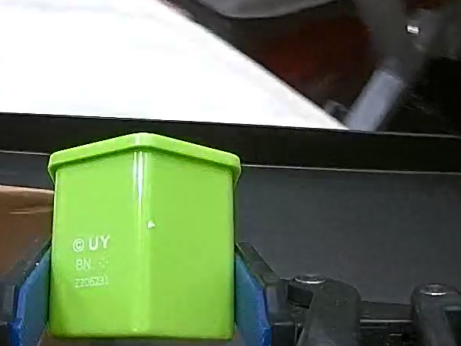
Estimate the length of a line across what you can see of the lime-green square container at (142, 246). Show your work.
Actual span ≈ 4.0 cm
Edge pixels: (53, 234), (233, 237)
Apparent span = √((233 - 53)² + (237 - 234)²) = 180 px
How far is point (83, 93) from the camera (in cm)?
44.7
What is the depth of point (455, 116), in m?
0.680
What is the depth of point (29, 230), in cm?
24.9
